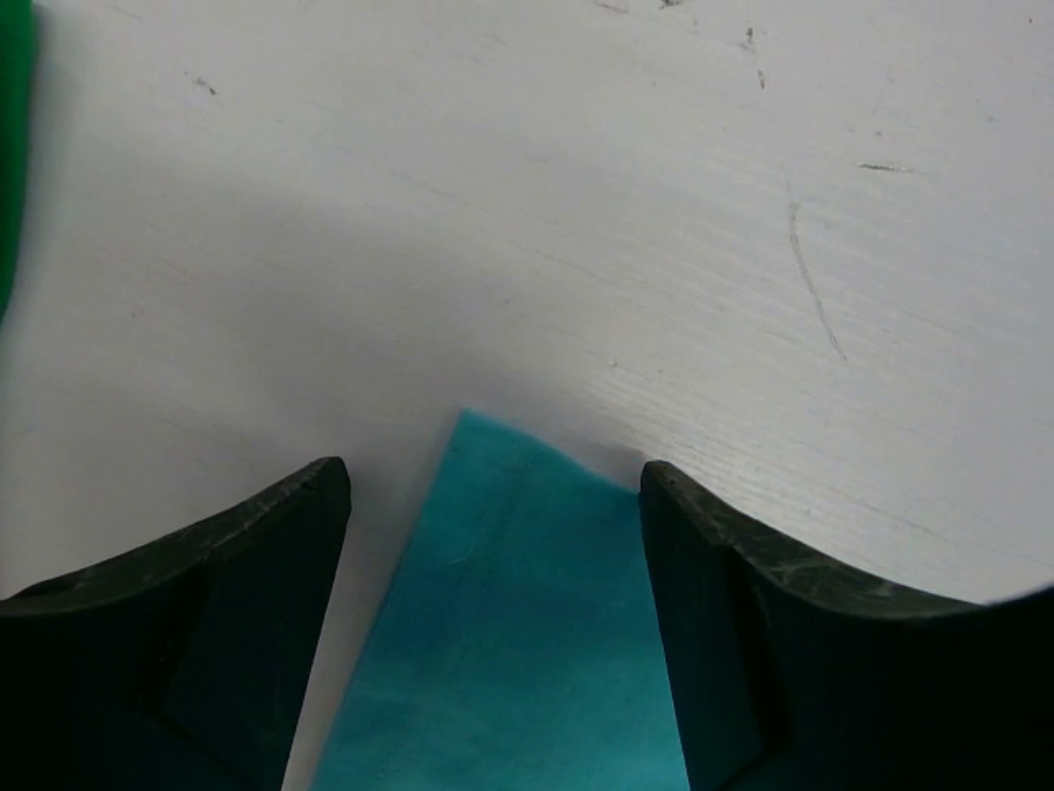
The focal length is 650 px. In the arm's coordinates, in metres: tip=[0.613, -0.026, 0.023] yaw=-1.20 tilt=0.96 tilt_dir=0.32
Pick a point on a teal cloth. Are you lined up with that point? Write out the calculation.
Teal cloth: at (511, 674)
Spot straight below the gripper: (491, 473)
Error right in the picture ≈ 0.005 m
Error up in the picture ≈ -0.048 m
Picture right, in the arm's axes = (cos(yaw), sin(yaw)) = (cos(-1.20), sin(-1.20)) = (0.362, -0.932)
Picture up, in the arm's axes = (-sin(yaw), cos(yaw)) = (0.932, 0.362)
Move = error right × picture right + error up × picture up = 0.005 × (0.362, -0.932) + (-0.048) × (0.932, 0.362) = (-0.043, -0.022) m
New position = tip + move = (0.613, -0.026) + (-0.043, -0.022) = (0.570, -0.048) m
Length of the move = √((-0.043)² + (-0.022)²) = 0.048 m
Lined up (within 0.02 m)? 0.048 ≥ 0.02, so no
